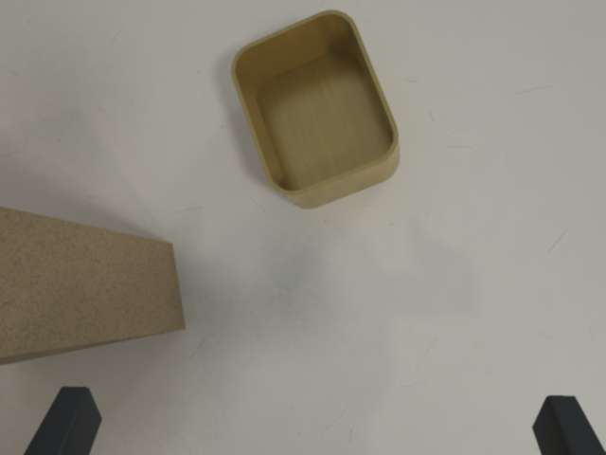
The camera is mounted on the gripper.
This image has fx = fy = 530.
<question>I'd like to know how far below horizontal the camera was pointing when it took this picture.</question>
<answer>77 deg</answer>
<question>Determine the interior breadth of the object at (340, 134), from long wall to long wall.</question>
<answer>6cm</answer>
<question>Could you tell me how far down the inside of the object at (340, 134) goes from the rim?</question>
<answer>4cm</answer>
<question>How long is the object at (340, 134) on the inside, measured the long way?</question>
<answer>8cm</answer>
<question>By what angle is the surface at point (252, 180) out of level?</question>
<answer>0 deg</answer>
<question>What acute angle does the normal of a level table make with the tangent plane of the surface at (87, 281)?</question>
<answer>0 deg</answer>
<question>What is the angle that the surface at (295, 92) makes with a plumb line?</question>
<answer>90 deg</answer>
